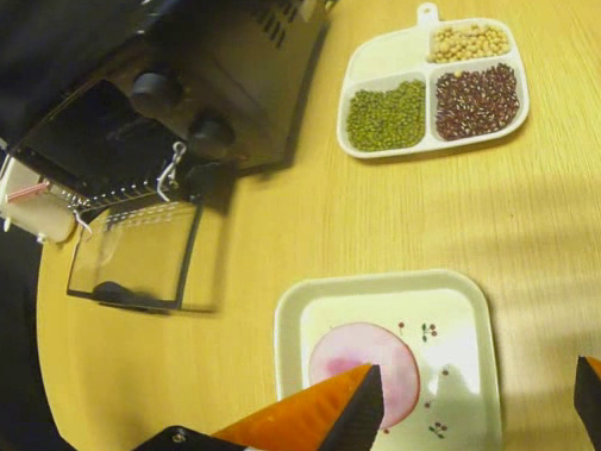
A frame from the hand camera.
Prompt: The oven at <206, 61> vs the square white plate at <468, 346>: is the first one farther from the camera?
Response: yes

